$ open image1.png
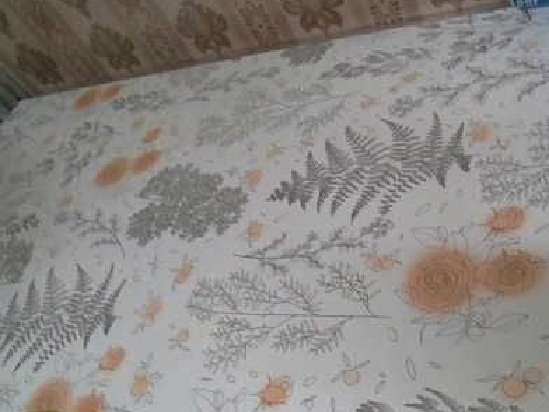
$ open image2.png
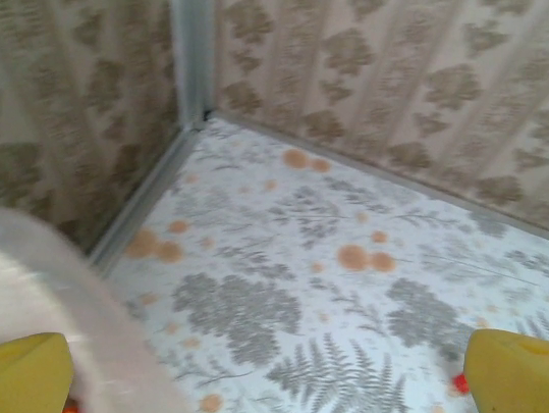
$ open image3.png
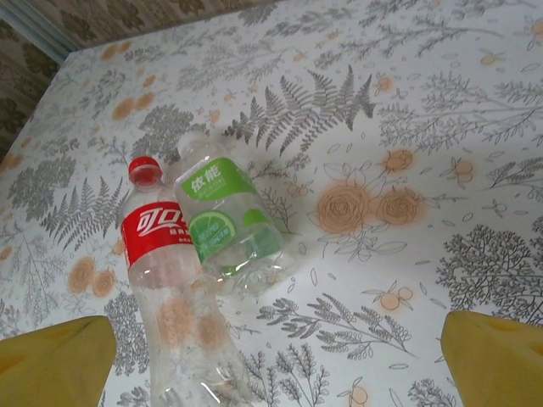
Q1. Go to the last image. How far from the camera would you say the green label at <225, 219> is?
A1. About 23.1 cm.

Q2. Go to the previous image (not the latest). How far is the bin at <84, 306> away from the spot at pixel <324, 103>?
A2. About 50.7 cm.

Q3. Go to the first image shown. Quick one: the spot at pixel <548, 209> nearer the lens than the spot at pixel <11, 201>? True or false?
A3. True.

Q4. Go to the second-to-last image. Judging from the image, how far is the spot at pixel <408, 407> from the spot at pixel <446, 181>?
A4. About 34.8 cm.

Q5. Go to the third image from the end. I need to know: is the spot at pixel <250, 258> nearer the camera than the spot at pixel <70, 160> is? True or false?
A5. True.

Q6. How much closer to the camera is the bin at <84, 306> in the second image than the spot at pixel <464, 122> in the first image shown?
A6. 22.8 cm.

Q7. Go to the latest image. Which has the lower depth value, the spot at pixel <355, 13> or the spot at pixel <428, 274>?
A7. The spot at pixel <428, 274>.

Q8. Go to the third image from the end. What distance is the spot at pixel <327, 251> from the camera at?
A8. About 37.2 cm.

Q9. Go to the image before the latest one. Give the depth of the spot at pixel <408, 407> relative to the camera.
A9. About 44.0 cm.

